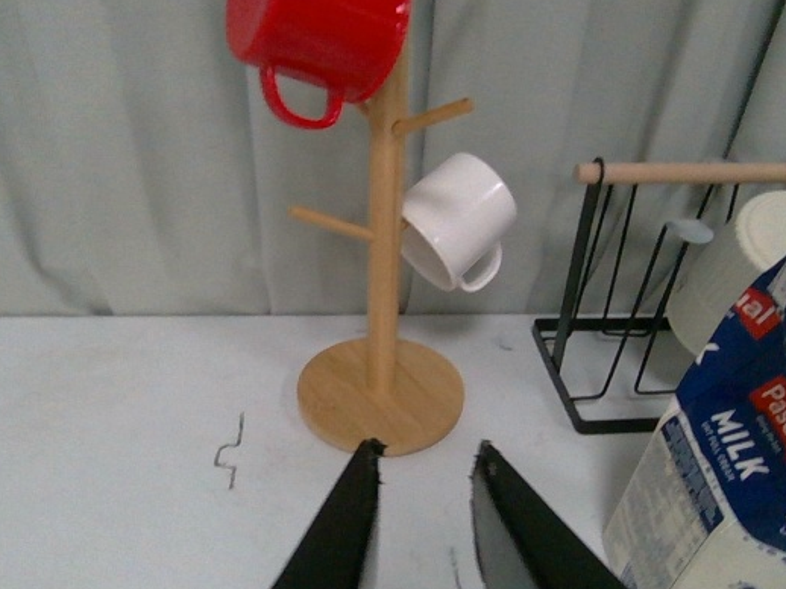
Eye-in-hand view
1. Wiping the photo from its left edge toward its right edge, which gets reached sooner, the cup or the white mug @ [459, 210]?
the cup
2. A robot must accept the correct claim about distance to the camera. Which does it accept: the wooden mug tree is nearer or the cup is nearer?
the cup is nearer
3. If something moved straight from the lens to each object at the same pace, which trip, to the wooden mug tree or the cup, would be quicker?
the cup
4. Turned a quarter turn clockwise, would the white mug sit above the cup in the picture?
no
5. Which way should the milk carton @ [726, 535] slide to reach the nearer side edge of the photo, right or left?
right
